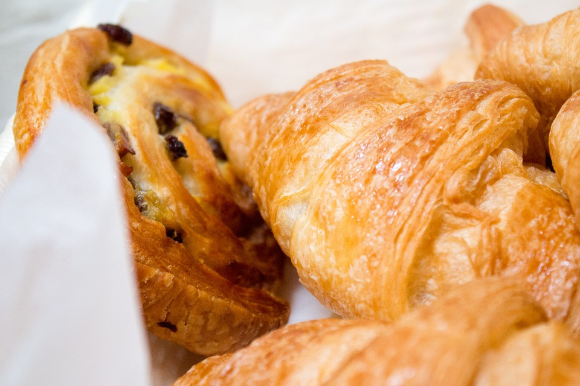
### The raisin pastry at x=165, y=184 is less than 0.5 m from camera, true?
yes

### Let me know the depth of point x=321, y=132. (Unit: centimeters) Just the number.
19.5

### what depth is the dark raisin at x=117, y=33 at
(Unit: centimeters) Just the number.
24.0

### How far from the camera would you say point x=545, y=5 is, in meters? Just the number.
0.300

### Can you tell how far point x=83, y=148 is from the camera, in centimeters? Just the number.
15.4

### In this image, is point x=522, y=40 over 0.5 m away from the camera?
no

